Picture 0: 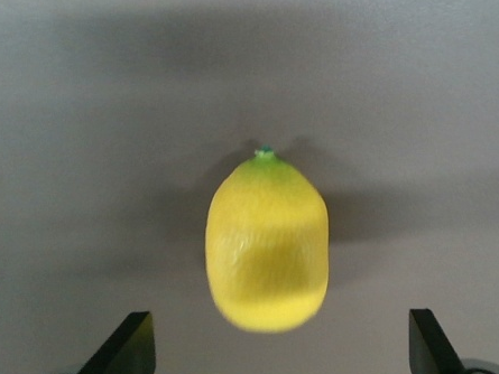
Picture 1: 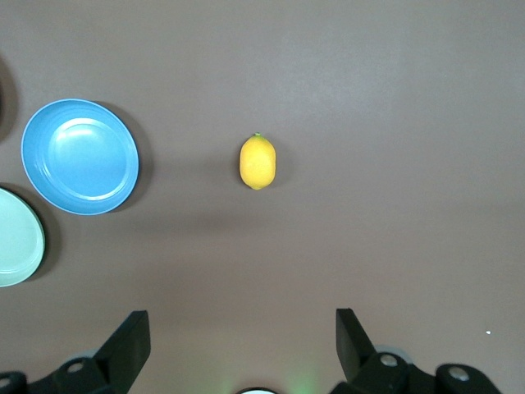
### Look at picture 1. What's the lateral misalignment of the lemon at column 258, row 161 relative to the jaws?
5 millimeters right to line up with the lemon at column 258, row 161.

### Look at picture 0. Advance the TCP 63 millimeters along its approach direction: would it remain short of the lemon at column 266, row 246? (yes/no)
No.

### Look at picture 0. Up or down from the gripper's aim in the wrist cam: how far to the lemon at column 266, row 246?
14 millimeters up in the wrist view.

